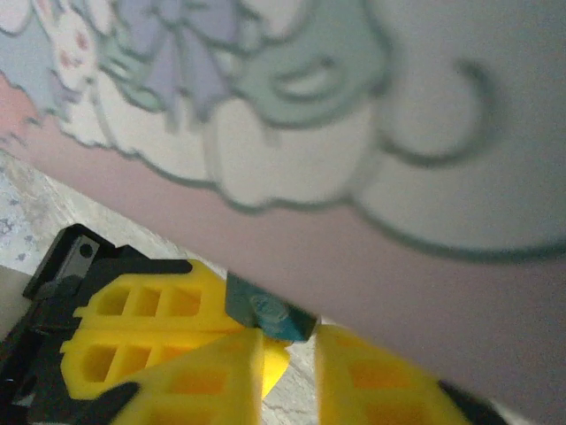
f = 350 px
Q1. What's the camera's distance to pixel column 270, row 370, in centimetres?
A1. 10.2 centimetres

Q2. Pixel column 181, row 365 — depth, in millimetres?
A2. 71 millimetres

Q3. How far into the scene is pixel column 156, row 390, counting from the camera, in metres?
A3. 0.062 metres

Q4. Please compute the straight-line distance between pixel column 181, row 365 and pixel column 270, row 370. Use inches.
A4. 1.5 inches

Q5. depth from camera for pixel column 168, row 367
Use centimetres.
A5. 7.0 centimetres

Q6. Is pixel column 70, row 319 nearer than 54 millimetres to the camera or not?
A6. Nope

